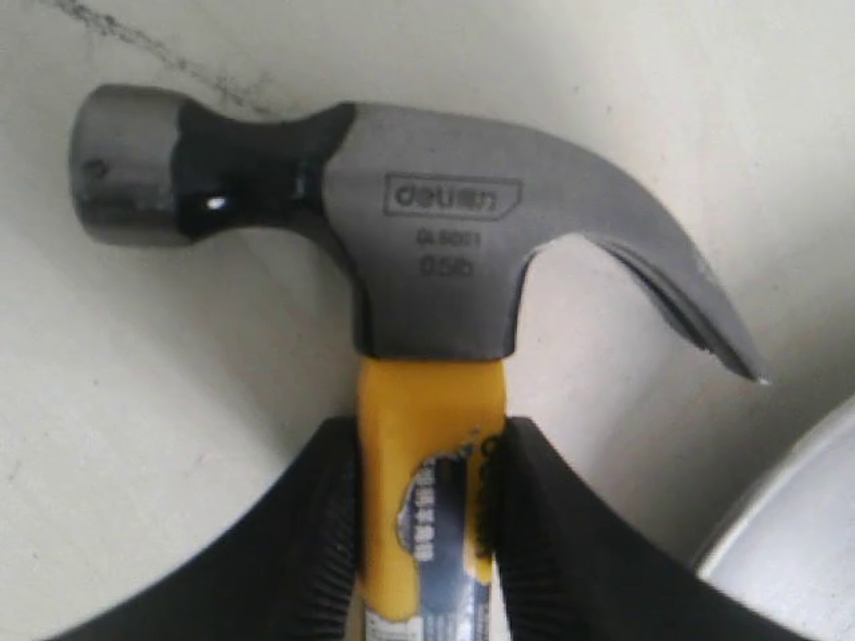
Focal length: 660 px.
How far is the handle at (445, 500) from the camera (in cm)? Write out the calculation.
Physical span ≈ 2.0 cm
Opposite edges: (364, 500), (490, 500)
Span in pixels = 490 − 364 = 126 px
Depth = focal length × physical span / span in pixels = 660 × 2.0 / 126 = 10.5 cm
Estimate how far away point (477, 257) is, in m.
0.091
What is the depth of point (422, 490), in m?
0.100
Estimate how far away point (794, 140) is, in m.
0.119
